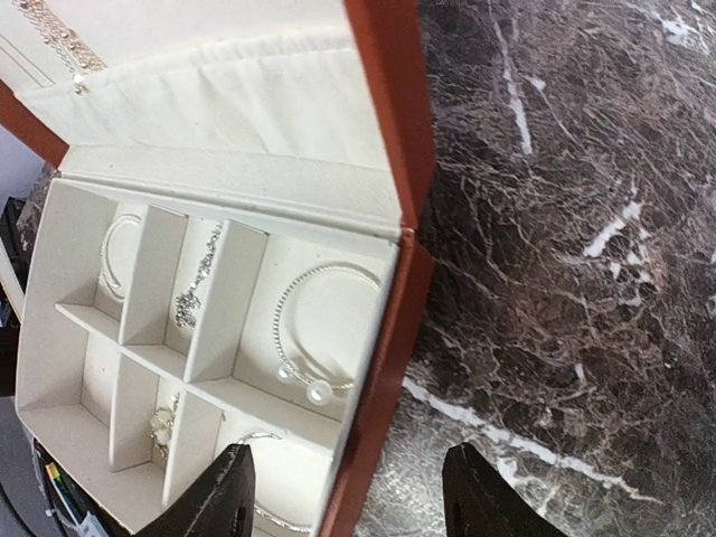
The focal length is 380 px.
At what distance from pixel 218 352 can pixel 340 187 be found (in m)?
0.105

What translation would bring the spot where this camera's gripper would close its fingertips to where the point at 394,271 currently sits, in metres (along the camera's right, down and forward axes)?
(0.014, -0.051, 0.021)

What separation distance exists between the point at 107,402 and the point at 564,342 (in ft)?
0.924

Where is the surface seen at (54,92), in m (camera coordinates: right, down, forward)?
(-0.139, -0.084, 0.131)

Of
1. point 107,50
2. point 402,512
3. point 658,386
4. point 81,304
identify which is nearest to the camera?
point 107,50

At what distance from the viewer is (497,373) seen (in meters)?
0.155

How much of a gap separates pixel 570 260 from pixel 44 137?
297 millimetres

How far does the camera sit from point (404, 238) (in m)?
0.117

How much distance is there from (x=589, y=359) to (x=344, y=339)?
11.2cm

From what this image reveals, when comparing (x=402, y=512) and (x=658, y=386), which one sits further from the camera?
(x=402, y=512)

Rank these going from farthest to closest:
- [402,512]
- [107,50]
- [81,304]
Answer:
[81,304], [402,512], [107,50]

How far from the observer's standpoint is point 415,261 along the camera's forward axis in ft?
0.409

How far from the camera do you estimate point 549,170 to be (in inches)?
6.20

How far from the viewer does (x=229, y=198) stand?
0.139 meters

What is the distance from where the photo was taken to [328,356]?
174mm

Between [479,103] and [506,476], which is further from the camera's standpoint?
[479,103]

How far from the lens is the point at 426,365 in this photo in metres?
0.166

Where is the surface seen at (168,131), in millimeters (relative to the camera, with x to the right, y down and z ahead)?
(-73, -56, 138)

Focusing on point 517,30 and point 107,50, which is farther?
point 517,30

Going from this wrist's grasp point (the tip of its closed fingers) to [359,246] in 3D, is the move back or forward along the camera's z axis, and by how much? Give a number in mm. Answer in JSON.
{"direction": "forward", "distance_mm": 27}

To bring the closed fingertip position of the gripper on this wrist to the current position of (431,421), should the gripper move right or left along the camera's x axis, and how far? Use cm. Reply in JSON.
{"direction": "right", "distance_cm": 3.8}

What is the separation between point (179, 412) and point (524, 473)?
6.40 inches

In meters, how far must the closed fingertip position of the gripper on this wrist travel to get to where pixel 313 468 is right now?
0.090

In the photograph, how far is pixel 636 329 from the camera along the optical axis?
0.136m

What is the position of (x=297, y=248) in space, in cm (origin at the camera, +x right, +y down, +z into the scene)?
(-2.5, -1.0, 18.6)

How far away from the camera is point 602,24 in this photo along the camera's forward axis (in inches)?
5.99

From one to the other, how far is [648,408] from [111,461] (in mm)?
280
